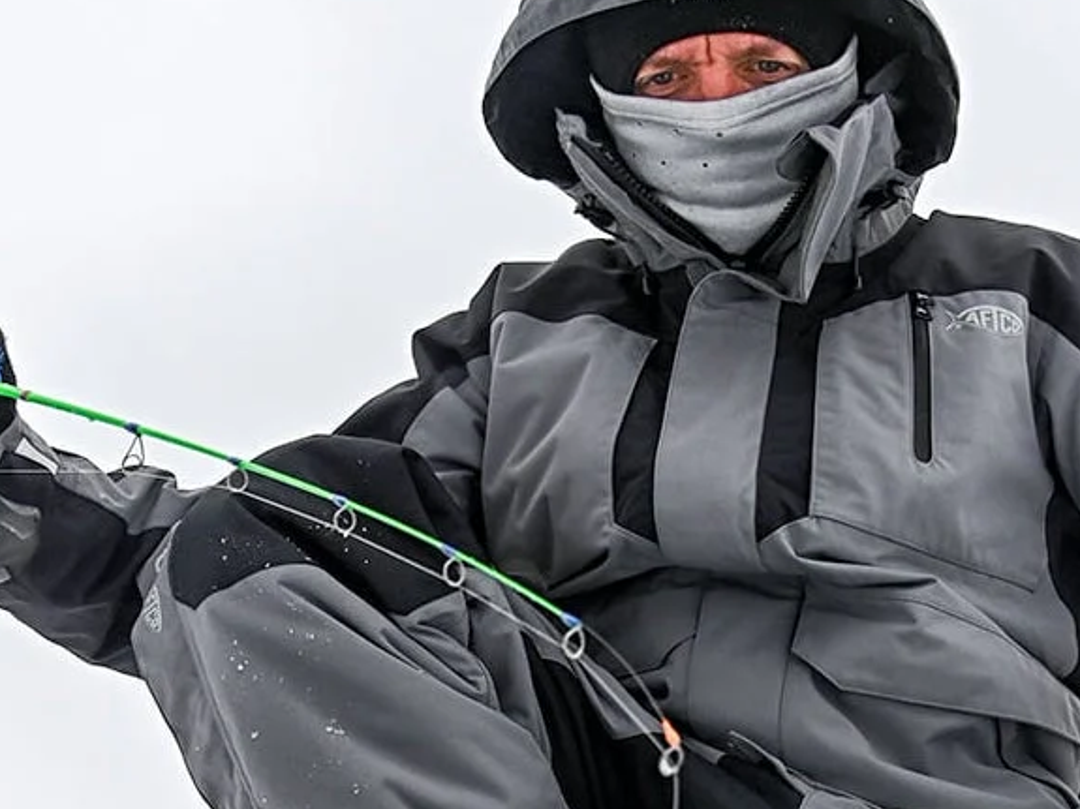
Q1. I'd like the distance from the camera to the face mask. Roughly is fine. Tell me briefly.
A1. Approximately 247 cm.

